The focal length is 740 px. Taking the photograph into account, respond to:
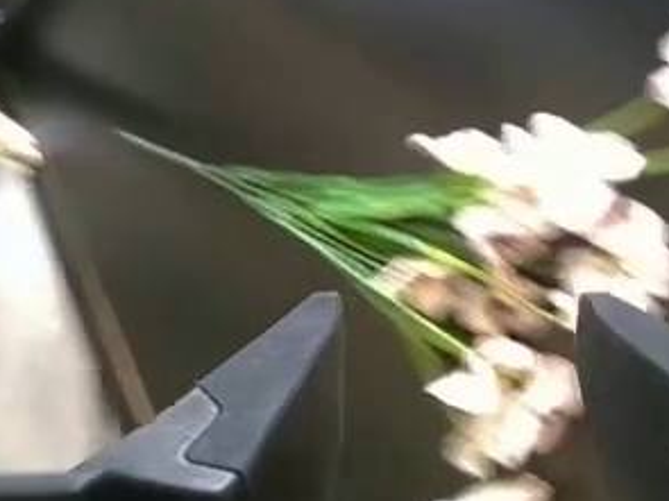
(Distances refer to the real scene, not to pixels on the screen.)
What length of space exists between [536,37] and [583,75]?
0.094 ft

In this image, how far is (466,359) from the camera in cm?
26.0

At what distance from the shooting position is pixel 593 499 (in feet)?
0.787

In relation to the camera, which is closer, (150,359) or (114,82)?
(150,359)

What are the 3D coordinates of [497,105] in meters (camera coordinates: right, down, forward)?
(0.066, -0.059, 0.289)

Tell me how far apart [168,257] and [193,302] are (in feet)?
0.117

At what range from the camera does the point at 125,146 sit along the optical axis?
1.494ft

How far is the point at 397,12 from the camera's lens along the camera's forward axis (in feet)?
1.092

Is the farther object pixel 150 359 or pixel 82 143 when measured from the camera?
pixel 82 143

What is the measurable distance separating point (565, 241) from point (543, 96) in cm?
6.2

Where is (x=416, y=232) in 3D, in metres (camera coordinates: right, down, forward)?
(0.032, -0.007, 0.286)

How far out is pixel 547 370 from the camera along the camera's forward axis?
0.798 feet

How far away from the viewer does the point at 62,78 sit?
20.68 inches

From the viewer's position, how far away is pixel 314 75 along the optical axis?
14.20 inches

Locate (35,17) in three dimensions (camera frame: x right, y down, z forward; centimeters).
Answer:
(-22.8, -18.0, 57.5)

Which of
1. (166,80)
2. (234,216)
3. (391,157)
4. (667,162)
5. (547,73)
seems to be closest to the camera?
(667,162)

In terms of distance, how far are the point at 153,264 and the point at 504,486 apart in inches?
9.51

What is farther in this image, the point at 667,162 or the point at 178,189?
the point at 178,189

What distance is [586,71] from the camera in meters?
0.266

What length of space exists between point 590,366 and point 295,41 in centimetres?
30.7

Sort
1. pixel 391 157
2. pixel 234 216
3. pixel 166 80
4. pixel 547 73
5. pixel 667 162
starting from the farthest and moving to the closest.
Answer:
1. pixel 166 80
2. pixel 234 216
3. pixel 391 157
4. pixel 547 73
5. pixel 667 162

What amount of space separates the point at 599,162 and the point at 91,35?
382mm

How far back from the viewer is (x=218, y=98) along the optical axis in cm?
40.6
